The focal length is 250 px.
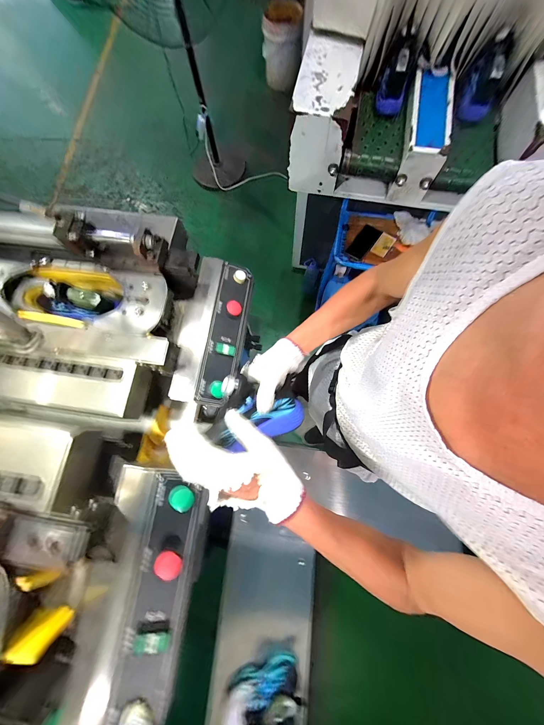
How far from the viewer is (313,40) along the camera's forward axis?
686 mm

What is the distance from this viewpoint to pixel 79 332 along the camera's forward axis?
0.547m

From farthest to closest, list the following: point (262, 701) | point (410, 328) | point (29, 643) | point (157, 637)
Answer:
point (262, 701), point (157, 637), point (29, 643), point (410, 328)

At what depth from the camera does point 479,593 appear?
25.8cm

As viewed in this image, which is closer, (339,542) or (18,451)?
(339,542)

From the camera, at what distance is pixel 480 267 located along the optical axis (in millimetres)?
197

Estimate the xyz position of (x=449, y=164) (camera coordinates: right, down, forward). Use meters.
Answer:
(0.466, -0.521, 0.649)

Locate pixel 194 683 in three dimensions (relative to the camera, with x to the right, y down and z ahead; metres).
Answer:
(-0.210, 0.868, 0.668)

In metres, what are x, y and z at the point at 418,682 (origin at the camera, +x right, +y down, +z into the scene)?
(0.437, 0.954, 0.736)

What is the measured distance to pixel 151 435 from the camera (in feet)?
2.234

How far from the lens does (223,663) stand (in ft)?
2.304

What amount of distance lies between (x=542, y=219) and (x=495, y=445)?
6.37 inches

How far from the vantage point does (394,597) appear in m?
0.323

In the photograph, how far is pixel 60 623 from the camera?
404 mm

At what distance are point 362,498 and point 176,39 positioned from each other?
2.362 metres

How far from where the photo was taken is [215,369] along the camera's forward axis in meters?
0.787

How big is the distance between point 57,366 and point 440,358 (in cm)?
73.5

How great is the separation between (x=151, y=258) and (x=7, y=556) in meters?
0.565

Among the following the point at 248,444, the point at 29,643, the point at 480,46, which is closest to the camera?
the point at 248,444

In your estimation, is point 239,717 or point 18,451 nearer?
point 18,451

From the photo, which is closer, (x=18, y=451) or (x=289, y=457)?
(x=18, y=451)

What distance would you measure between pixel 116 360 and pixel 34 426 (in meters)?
0.189

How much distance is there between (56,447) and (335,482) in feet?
2.203
